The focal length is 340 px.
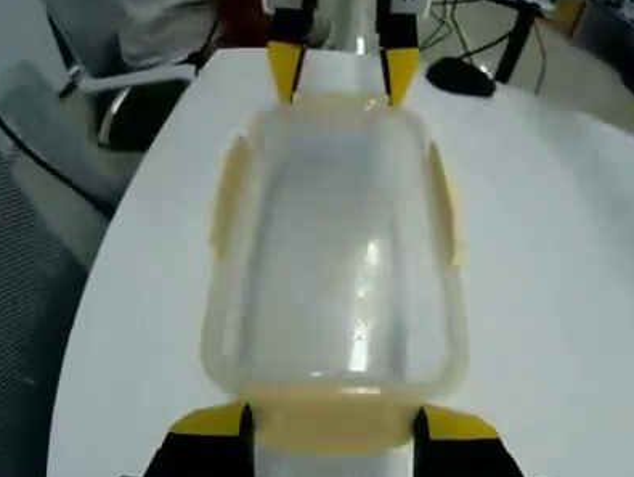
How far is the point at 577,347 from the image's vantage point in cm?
21.4

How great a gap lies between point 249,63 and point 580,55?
13.770ft

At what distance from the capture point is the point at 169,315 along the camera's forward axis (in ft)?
0.74

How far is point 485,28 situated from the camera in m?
2.07

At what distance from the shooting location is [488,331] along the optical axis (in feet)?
0.73

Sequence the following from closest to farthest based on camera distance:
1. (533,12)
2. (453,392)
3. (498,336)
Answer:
(453,392) < (498,336) < (533,12)

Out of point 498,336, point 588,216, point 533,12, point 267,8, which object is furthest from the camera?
point 533,12

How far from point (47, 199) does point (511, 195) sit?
42.8 centimetres

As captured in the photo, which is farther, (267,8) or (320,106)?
(320,106)

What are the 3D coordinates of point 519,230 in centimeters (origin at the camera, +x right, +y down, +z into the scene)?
(18.7, -1.0, 27.6)

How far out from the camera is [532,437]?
0.18 m

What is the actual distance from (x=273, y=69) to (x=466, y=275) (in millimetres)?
206

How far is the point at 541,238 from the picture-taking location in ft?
0.89

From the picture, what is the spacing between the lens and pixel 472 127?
35.6 cm

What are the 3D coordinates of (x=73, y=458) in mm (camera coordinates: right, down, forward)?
(-180, 155, 159)

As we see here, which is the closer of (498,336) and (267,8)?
(267,8)

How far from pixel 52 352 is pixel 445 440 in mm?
306

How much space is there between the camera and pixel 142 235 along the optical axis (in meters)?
0.26

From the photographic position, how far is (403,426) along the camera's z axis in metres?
0.11

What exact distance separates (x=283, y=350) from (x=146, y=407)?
0.361 feet

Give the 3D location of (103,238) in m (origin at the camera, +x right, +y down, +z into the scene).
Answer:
(-0.198, -0.002, 0.271)

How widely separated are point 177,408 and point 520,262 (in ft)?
0.96

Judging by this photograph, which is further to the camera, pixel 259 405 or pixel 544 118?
pixel 544 118
